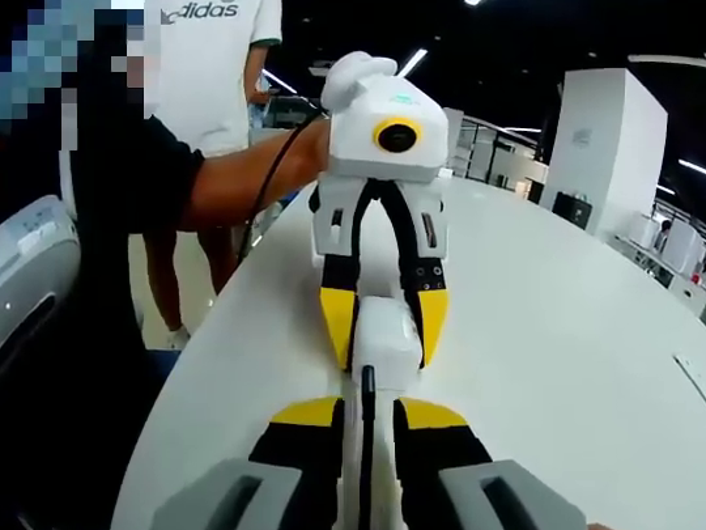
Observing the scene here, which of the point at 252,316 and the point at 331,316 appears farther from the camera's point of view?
the point at 252,316

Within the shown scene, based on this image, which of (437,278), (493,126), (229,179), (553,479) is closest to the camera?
(553,479)

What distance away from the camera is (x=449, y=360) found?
17.8 cm

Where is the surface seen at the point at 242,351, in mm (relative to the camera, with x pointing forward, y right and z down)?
(163, -72, 55)

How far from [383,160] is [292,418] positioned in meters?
0.142

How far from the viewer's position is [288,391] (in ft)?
0.463

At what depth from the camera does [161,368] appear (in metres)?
0.323

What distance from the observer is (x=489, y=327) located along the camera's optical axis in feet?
0.721

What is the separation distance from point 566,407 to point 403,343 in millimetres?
139

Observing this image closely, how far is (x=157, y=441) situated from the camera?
0.299ft

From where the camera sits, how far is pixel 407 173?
0.171 meters

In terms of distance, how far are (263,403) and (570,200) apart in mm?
3086

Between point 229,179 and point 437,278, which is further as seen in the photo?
point 229,179

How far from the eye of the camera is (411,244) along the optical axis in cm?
19.1

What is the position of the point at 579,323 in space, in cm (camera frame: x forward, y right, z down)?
(23.9, 26.5, 6.6)

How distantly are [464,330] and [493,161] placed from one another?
7.064 metres

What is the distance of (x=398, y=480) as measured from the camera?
0.323ft

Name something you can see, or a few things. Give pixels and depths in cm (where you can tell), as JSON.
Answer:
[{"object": "white column", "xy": [603, 131]}, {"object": "adapter", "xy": [390, 329], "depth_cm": 15.2}, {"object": "cable", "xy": [366, 432]}, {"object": "white shirt", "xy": [217, 53]}]
